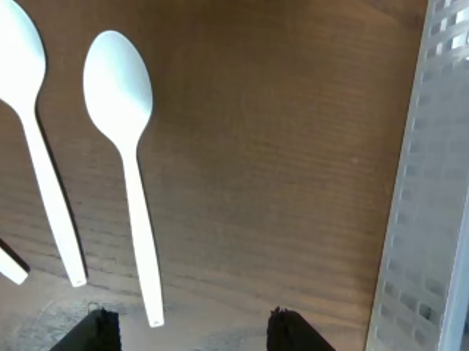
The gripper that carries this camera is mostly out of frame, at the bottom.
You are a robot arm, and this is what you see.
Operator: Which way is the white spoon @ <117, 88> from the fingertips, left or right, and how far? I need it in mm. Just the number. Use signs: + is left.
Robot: 39
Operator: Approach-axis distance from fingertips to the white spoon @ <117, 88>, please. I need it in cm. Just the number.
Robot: 19.1
